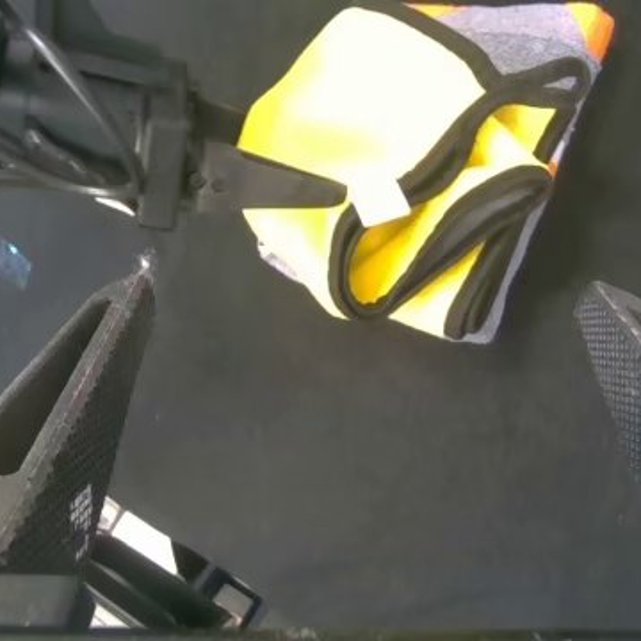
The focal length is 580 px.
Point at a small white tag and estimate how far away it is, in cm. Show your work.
Pixel: (374, 189)
Opposite edges: (365, 173), (388, 220)
Size in pixels = sqrt((388 - 365)**2 + (220 - 173)**2) = 52 px
True size ~ 2.7 cm
Distance = focal length * true size / size in pixels = 580 * 2.7 / 52 = 30.1 cm
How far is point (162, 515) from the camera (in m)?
0.466
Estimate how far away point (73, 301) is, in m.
0.487
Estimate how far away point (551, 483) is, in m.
0.369
